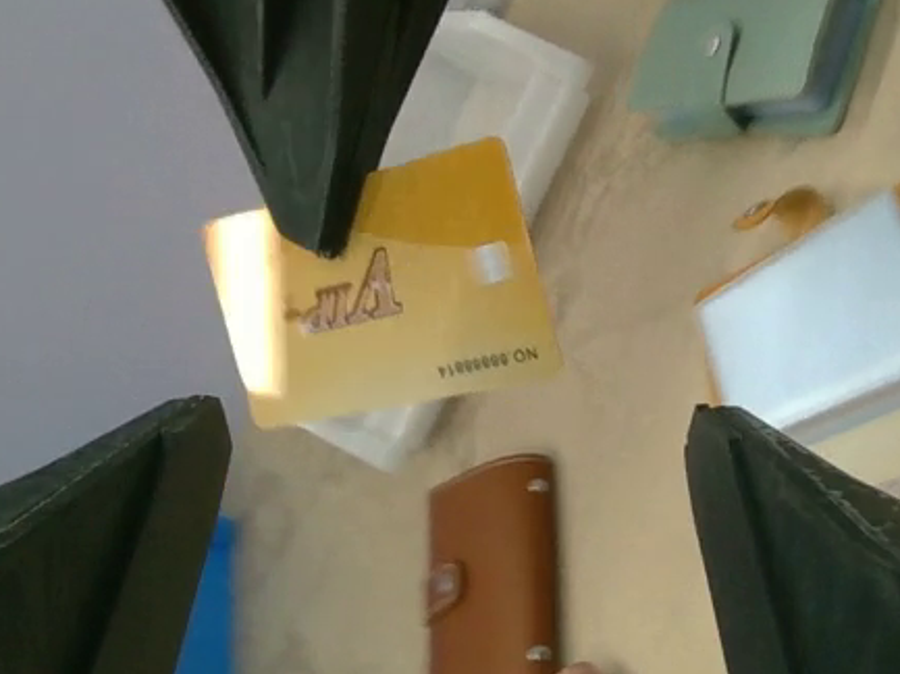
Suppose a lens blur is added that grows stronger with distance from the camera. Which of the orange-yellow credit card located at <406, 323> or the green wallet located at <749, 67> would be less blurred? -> the orange-yellow credit card
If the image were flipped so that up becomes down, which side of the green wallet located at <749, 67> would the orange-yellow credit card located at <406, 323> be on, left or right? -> left
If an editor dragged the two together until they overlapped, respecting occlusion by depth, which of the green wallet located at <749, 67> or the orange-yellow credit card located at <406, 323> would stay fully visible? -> the orange-yellow credit card
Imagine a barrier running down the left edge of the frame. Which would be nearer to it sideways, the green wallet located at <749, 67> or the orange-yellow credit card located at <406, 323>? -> the orange-yellow credit card
